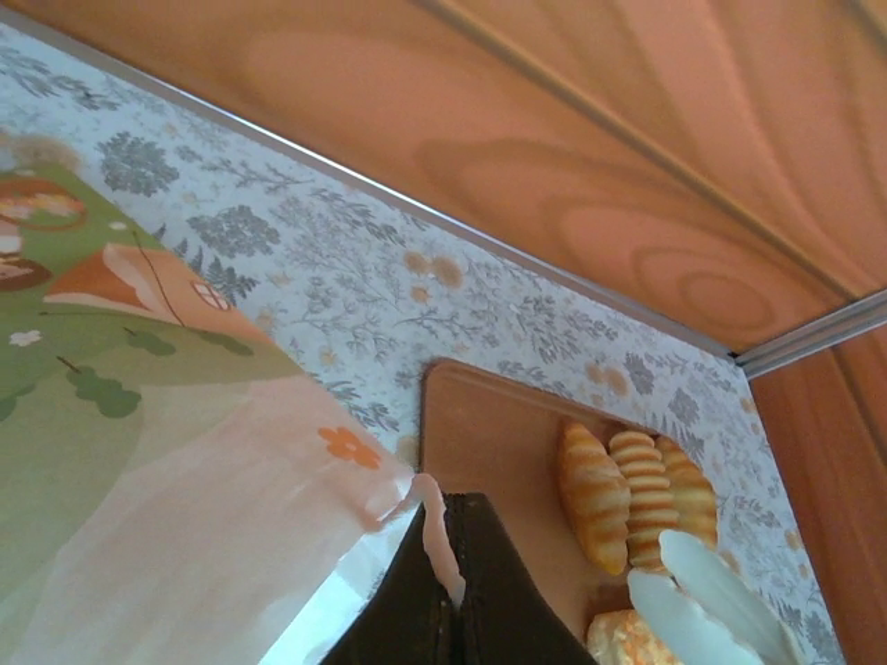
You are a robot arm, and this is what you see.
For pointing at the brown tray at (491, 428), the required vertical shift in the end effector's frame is down.
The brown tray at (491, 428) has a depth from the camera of 51.1cm.
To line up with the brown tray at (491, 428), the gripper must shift right.
